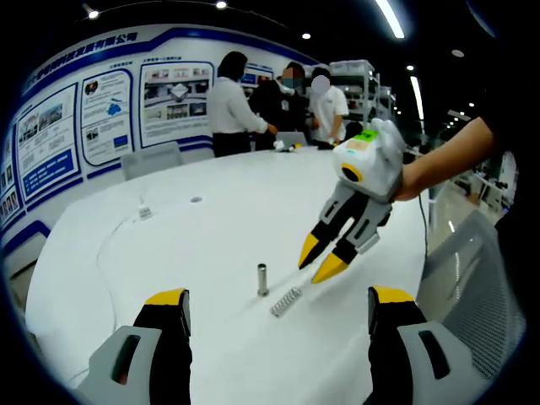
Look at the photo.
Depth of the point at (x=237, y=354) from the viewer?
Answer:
roughly 15.4 cm
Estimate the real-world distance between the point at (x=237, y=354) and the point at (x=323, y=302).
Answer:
roughly 14.0 cm
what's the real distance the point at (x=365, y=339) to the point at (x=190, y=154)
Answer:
roughly 237.5 cm
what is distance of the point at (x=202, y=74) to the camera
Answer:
roughly 165.5 cm
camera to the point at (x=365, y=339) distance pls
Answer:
roughly 16.3 cm
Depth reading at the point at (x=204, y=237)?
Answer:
roughly 35.9 cm
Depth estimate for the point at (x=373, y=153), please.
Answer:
roughly 14.8 cm
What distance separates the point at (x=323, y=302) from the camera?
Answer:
roughly 22.7 cm
